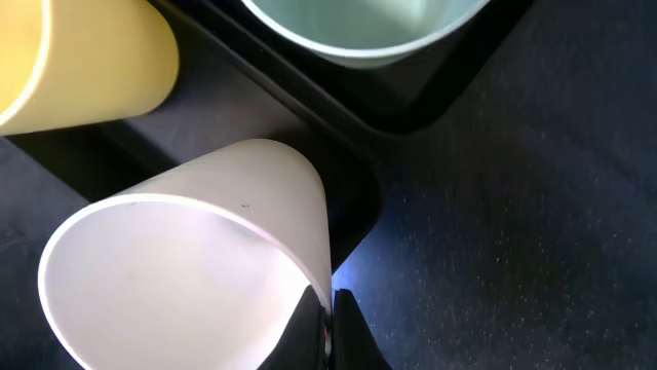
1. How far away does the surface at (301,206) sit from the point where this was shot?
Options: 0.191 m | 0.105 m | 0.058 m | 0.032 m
0.105 m
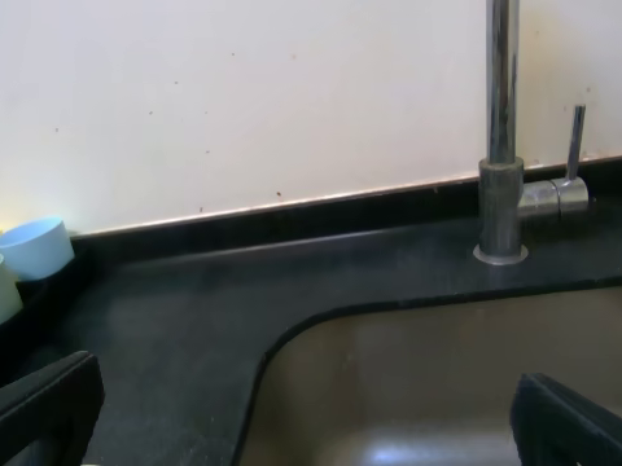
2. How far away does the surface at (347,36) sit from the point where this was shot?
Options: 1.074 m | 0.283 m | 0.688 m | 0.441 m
0.441 m
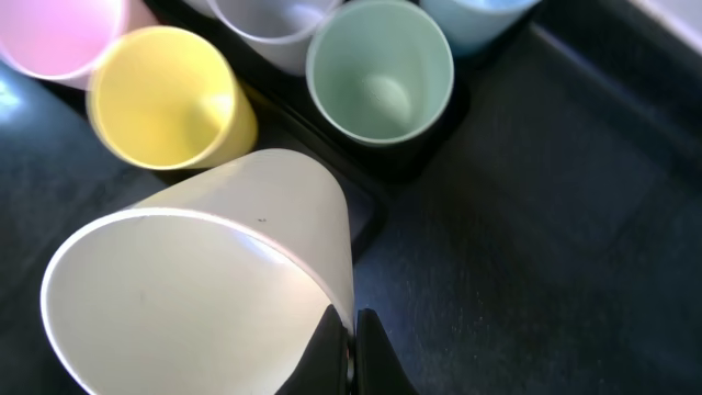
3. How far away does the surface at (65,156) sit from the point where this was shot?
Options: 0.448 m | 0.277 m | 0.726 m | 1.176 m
0.277 m
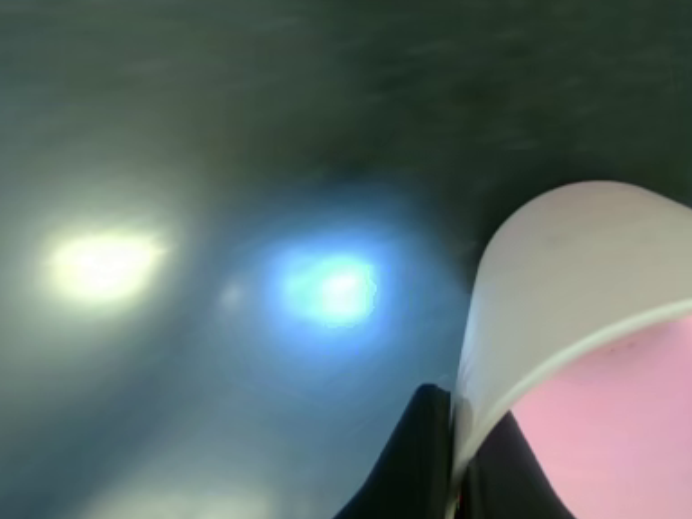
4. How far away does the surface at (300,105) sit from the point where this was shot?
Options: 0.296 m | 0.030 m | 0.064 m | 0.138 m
0.138 m
